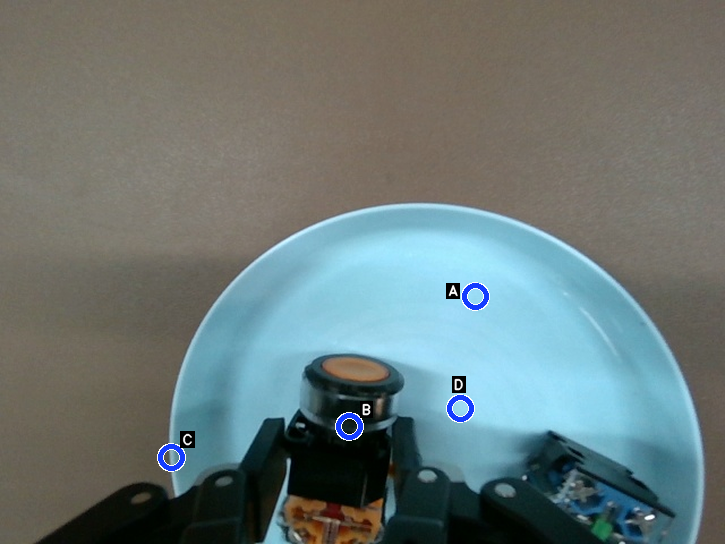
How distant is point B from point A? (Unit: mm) approx. 64 mm
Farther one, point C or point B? point C
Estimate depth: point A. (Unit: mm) approx. 159 mm
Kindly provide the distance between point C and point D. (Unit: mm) approx. 112 mm
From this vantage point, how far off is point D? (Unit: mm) approx. 164 mm
